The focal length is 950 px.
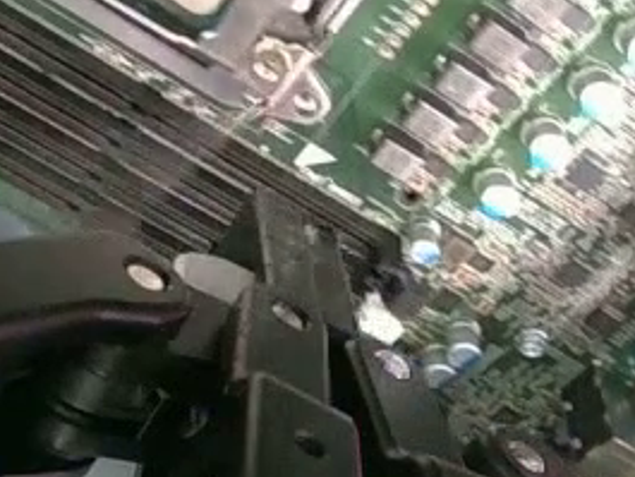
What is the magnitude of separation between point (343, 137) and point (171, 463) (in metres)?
0.117

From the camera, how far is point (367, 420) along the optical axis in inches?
4.38

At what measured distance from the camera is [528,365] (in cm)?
24.7

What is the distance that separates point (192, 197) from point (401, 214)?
48 millimetres

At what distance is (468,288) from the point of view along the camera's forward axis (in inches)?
9.18

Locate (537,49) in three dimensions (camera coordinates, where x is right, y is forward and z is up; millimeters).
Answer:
(43, 196, 37)

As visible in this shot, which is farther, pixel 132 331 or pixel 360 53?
pixel 360 53

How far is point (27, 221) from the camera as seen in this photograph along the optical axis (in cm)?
22.4

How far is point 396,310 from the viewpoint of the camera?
0.699 ft

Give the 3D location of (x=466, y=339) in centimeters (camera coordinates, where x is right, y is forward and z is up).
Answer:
(3.6, 23.4, -2.5)

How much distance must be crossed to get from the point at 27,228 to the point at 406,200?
0.090 m

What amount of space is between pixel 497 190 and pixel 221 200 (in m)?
0.061

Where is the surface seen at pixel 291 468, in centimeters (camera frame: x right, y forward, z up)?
(-0.2, 8.6, -2.1)

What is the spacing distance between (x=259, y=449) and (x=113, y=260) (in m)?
0.033

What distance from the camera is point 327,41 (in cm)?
19.4

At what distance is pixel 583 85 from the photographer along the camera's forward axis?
7.71 inches

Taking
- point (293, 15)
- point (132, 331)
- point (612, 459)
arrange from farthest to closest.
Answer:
point (612, 459), point (293, 15), point (132, 331)

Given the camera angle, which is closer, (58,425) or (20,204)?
(58,425)

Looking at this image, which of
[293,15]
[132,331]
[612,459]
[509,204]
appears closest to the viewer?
[132,331]

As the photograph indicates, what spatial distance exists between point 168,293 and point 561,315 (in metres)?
0.150

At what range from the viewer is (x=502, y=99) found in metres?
0.203

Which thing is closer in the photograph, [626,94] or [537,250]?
[626,94]

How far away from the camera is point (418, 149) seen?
206 mm
